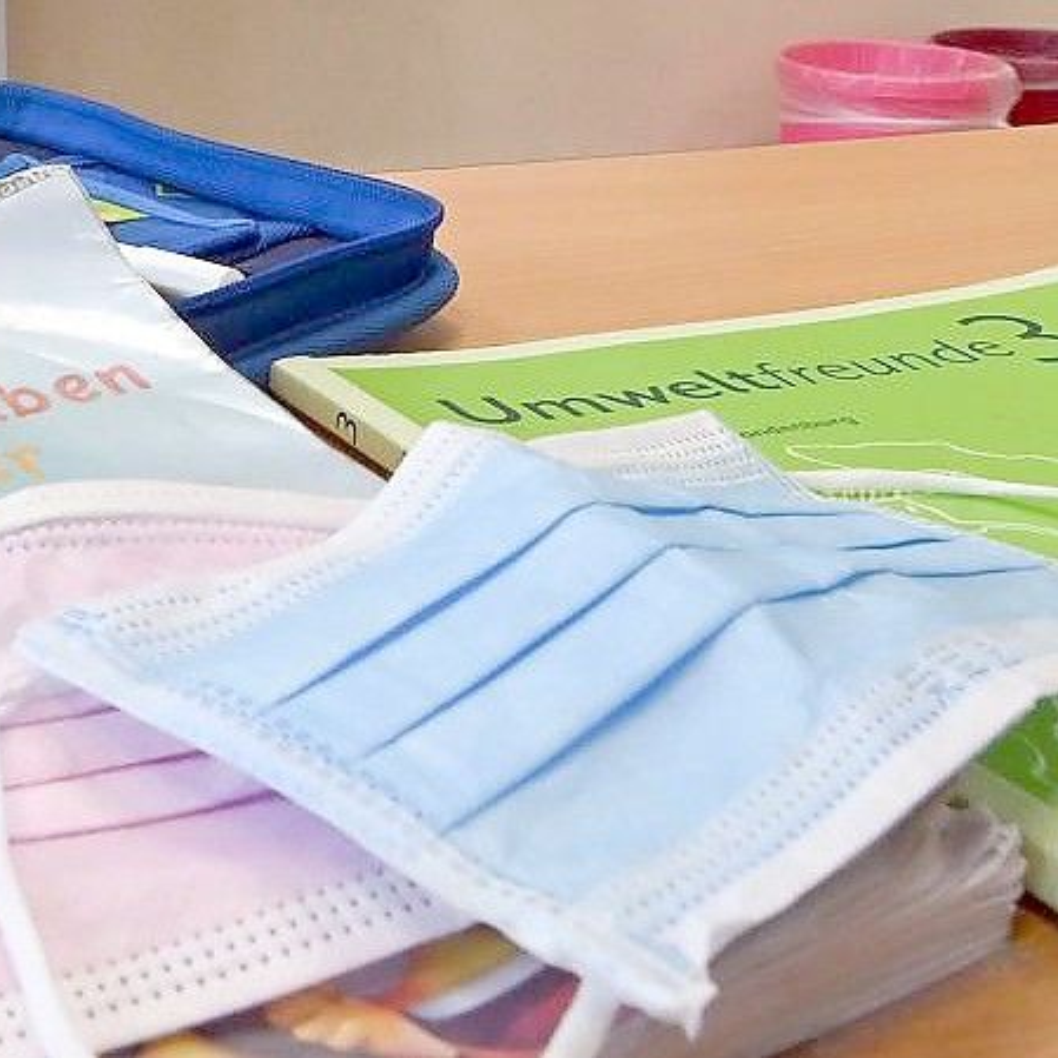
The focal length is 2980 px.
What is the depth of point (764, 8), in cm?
154.1
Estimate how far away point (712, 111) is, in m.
1.558
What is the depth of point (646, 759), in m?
0.498
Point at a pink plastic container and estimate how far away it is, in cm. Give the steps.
Pixel: (889, 90)
Edges: (781, 90), (1019, 88)
Size in the image = √((1019 - 781)² + (90 - 88)²) = 238 px
Physical size ≈ 11.2 cm
Distance = focal length · physical size / size in the image = 2980 · 11.2 / 238 = 140.2 cm
